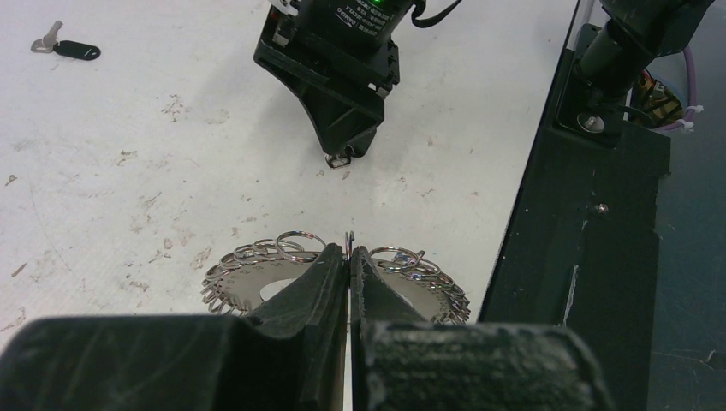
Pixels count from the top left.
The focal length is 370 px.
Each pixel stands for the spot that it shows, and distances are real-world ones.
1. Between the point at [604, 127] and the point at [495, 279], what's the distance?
It's about 23.2 centimetres.
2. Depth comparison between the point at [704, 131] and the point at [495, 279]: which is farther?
The point at [704, 131] is deeper.
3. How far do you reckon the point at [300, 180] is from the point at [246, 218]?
About 6.0 centimetres apart.
